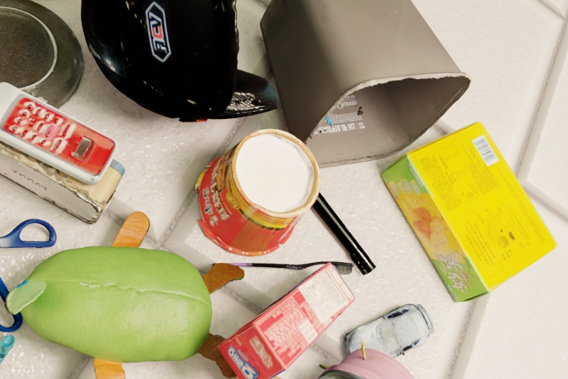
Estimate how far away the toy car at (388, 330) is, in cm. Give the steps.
Opposite edges: (345, 354), (427, 313)
Physical size across the line of sight ≈ 11.3 cm
Apparent size = √((427 − 345)² + (354 − 313)²) = 92 px
Focal length ≈ 650 px
Distance = focal length × physical size / apparent size = 650 × 11.3 / 92 = 79.8 cm
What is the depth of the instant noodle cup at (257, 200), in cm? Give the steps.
Opposite edges: (257, 130), (257, 255)
Physical size across the line of sight ≈ 14.8 cm
Apparent size = 255 − 130 = 125 px
Distance = focal length × physical size / apparent size = 650 × 14.8 / 125 = 77.0 cm
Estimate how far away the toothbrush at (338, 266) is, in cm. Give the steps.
Opposite edges: (227, 263), (351, 272)
Physical size across the line of sight ≈ 15.3 cm
Apparent size = √((351 − 227)² + (272 − 263)²) = 124 px
Distance = focal length × physical size / apparent size = 650 × 15.3 / 124 = 80.2 cm
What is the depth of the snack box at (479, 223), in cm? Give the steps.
Opposite edges: (428, 143), (509, 279)
Physical size across the line of sight ≈ 21.8 cm
Apparent size = √((509 − 428)² + (279 − 143)²) = 158 px
Distance = focal length × physical size / apparent size = 650 × 21.8 / 158 = 89.7 cm
